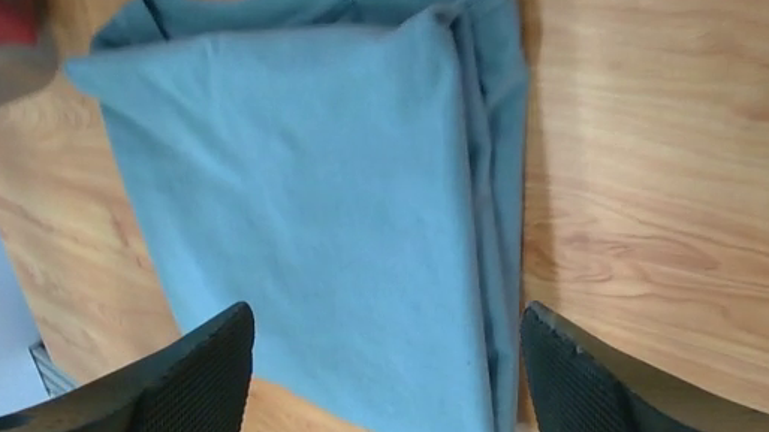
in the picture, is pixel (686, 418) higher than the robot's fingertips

No.

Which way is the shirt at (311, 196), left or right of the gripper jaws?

Left.

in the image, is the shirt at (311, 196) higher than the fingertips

Yes.

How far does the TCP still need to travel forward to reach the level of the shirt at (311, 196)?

~0.110 meters.

